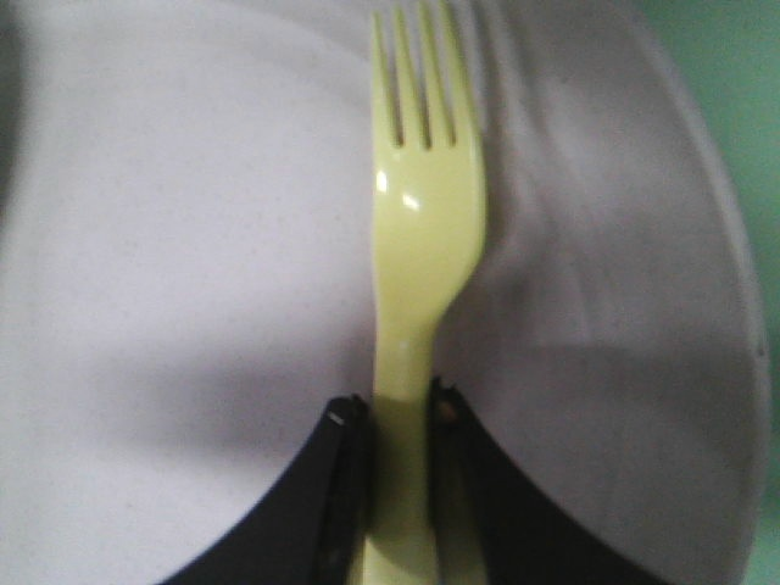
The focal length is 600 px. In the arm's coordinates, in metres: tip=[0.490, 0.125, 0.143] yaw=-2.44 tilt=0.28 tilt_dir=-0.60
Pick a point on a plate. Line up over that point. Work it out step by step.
Plate: at (188, 311)
Going straight down, the gripper lands at: (401, 443)
Offset right in the image ≈ -0.045 m
Offset up in the image ≈ 0.025 m
Image right, in the arm's axes = (cos(yaw), sin(yaw)) = (cos(-2.44), sin(-2.44)) = (-0.764, -0.645)
Image up, in the arm's axes = (-sin(yaw), cos(yaw)) = (0.645, -0.764)
Move = offset right × image right + offset up × image up = -0.045 × (-0.764, -0.645) + 0.025 × (0.645, -0.764) = (0.051, 0.010) m
Goal = tip + move = (0.490, 0.125) + (0.051, 0.010) = (0.541, 0.135) m
Length of the move = √(0.051² + 0.010²) = 0.052 m
Already lined up (within 0.02 m)? 0.052 ≥ 0.02, so no
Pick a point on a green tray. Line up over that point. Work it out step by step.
Green tray: at (722, 43)
Going straight down, the gripper lands at: (401, 443)
Offset right in the image ≈ 0.064 m
Offset up in the image ≈ 0.076 m
Image right, in the arm's axes = (cos(yaw), sin(yaw)) = (cos(-2.44), sin(-2.44)) = (-0.764, -0.645)
Image up, in the arm's axes = (-sin(yaw), cos(yaw)) = (0.645, -0.764)
Move = offset right × image right + offset up × image up = 0.064 × (-0.764, -0.645) + 0.076 × (0.645, -0.764) = (0.000, -0.099) m
Goal = tip + move = (0.490, 0.125) + (0.000, -0.099) = (0.490, 0.026) m
Length of the move = √(0.000² + (-0.099)²) = 0.099 m
Already lined up (within 0.02 m)? 0.099 ≥ 0.02, so no
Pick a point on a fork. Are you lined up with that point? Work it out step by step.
Fork: at (429, 167)
Going straight down, the gripper lands at: (401, 443)
Offset right in the image ≈ 0.006 m
Offset up in the image ≈ 0.052 m
Image right, in the arm's axes = (cos(yaw), sin(yaw)) = (cos(-2.44), sin(-2.44)) = (-0.764, -0.645)
Image up, in the arm's axes = (-sin(yaw), cos(yaw)) = (0.645, -0.764)
Move = offset right × image right + offset up × image up = 0.006 × (-0.764, -0.645) + 0.052 × (0.645, -0.764) = (0.029, -0.044) m
Goal = tip + move = (0.490, 0.125) + (0.029, -0.044) = (0.519, 0.081) m
Length of the move = √(0.029² + (-0.044)²) = 0.053 m
Lined up (within 0.02 m)? 0.053 ≥ 0.02, so no
